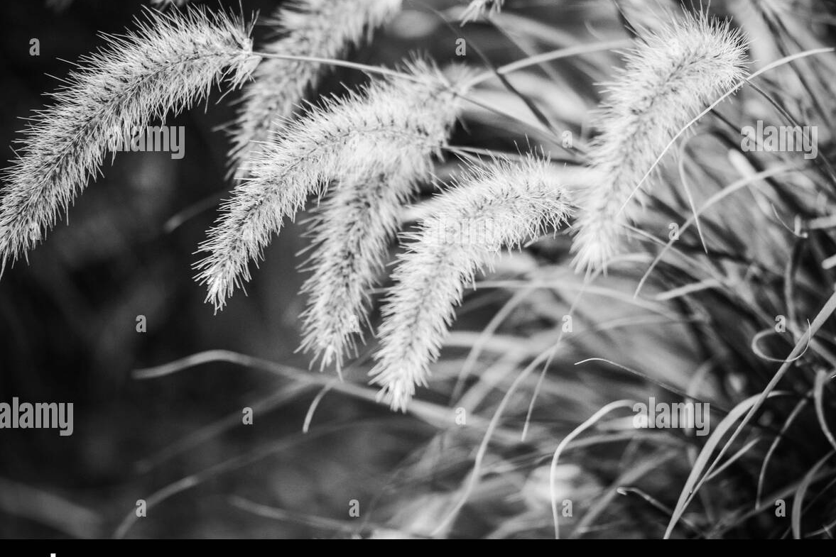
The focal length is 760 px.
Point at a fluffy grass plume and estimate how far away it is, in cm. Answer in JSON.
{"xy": [369, 224], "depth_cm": 26.4}
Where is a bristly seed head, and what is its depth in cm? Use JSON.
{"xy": [649, 123], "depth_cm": 23.3}
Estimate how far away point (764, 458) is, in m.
0.28
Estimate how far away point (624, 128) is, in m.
0.23
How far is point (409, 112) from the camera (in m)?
0.26
